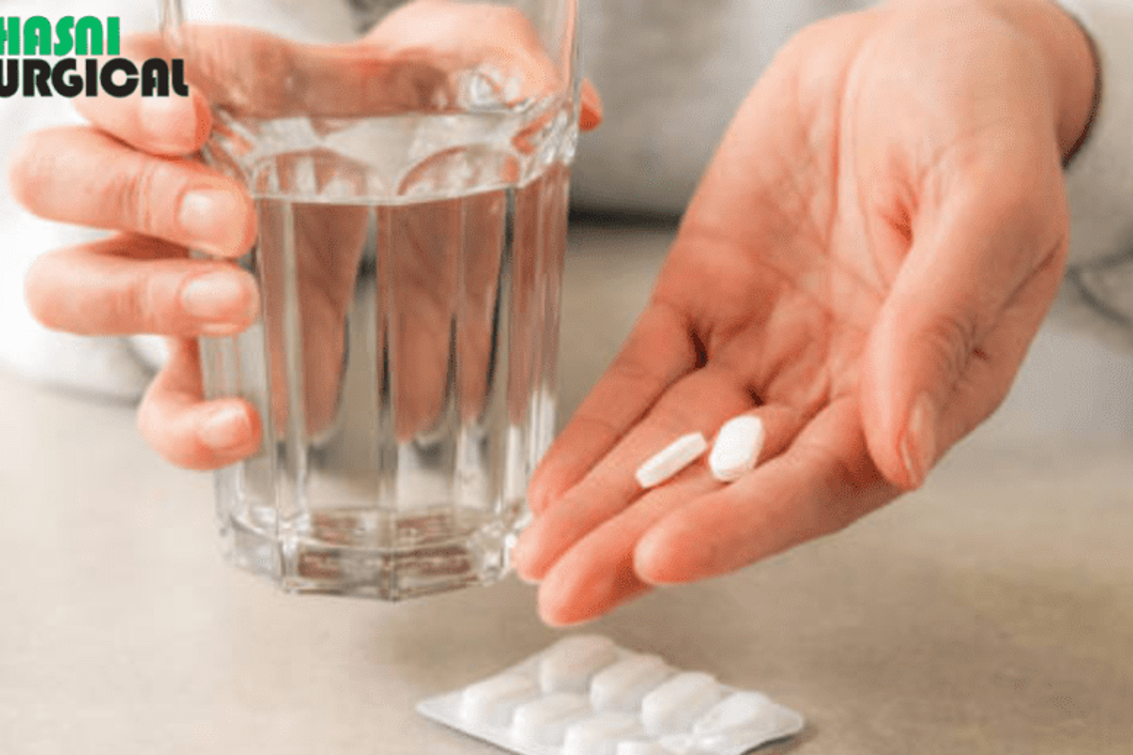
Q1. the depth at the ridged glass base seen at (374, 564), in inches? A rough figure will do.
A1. 23 in.

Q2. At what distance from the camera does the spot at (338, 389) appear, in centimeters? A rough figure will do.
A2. 59 cm.

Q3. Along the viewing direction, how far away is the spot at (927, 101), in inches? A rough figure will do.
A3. 25 in.

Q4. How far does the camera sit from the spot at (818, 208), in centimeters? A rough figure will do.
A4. 67 cm.

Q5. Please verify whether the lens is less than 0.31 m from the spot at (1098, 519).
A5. No.

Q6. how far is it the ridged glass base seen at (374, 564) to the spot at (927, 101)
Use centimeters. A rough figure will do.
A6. 16 cm.

